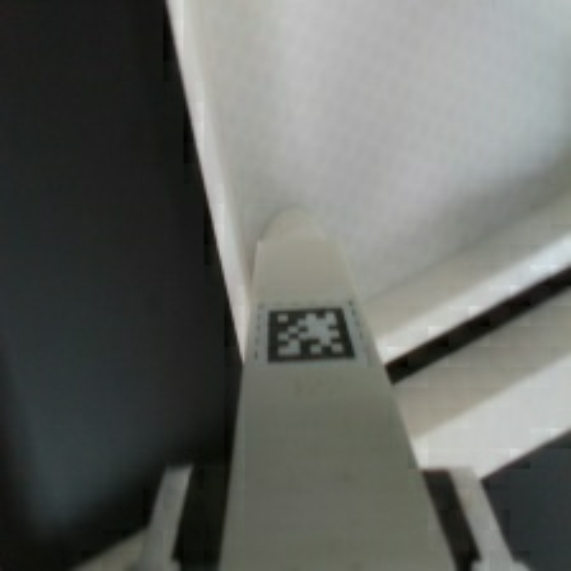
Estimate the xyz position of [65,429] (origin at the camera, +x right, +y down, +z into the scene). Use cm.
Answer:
(-10.7, 4.0, 19.3)

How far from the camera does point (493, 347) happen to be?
19.0cm

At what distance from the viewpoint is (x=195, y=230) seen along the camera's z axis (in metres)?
0.18

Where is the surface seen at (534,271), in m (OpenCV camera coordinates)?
(0.100, -0.002, 0.165)

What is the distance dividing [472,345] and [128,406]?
0.545ft

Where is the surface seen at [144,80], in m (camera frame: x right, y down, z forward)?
(-0.061, -0.047, 0.168)

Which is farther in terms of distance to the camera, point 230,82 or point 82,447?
point 82,447

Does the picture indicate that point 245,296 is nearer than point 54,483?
Yes

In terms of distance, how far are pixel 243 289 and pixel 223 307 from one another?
0.03 metres

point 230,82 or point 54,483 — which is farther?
point 54,483

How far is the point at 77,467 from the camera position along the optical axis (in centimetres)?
19.6

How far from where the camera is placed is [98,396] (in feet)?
0.63

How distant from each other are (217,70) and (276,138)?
29mm

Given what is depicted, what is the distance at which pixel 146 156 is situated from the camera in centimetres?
17.4

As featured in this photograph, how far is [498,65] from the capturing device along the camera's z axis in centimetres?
17.5

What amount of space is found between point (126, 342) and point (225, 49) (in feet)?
0.29

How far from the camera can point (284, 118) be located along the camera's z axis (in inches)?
6.83

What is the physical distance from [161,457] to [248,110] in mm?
104

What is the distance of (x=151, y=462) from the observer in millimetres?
198

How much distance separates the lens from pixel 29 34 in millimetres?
163

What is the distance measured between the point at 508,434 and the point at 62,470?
0.20 meters
